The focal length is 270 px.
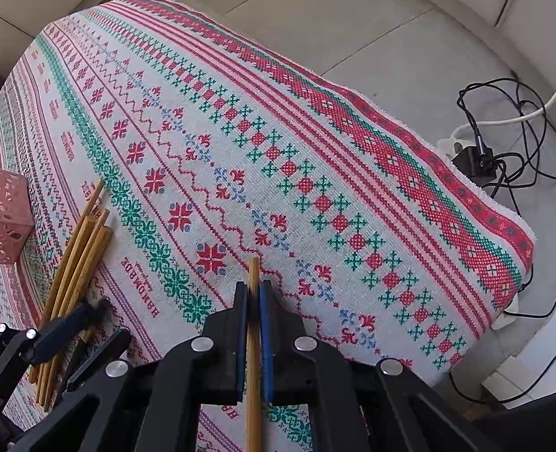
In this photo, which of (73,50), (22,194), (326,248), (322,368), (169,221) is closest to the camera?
(322,368)

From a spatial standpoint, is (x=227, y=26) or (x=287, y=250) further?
(x=227, y=26)

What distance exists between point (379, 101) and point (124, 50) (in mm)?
355

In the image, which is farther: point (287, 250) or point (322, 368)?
point (287, 250)

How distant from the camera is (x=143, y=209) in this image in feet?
0.474

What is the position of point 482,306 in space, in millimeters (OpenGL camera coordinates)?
(97, -37, -98)

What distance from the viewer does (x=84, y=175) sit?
0.531ft

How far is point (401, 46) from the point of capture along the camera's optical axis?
0.379 metres

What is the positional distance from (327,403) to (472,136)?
1.457ft

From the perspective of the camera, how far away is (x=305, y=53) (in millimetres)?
417

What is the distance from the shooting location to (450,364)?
100 mm

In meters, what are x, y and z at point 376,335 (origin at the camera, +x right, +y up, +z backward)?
(0.045, -0.048, -0.110)

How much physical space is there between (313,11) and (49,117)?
50.2 cm

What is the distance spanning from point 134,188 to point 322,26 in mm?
478

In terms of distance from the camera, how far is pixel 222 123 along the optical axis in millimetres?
137

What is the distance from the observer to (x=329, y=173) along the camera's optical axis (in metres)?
0.120

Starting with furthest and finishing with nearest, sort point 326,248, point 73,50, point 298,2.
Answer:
point 298,2, point 73,50, point 326,248

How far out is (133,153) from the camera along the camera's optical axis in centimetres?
15.2

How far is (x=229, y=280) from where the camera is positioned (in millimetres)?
129

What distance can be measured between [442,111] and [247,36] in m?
0.388

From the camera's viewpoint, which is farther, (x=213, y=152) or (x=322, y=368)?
(x=213, y=152)

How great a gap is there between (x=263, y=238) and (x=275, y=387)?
72 millimetres

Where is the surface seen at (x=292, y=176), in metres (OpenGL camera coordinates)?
(0.007, 0.023, -0.125)
